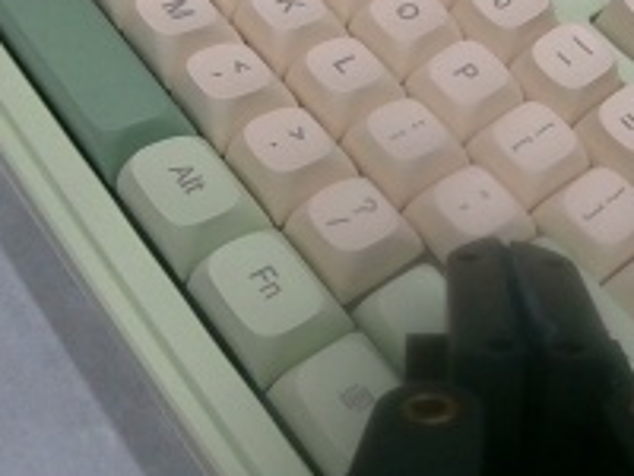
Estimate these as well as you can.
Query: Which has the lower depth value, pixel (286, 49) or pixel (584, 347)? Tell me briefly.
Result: Pixel (584, 347) is closer to the camera.
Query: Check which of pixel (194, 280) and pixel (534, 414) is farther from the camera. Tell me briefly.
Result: Pixel (194, 280) is further away.
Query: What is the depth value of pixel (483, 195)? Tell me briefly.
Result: 118 millimeters or so.
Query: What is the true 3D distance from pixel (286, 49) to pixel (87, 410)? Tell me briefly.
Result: It's about 76 millimeters.
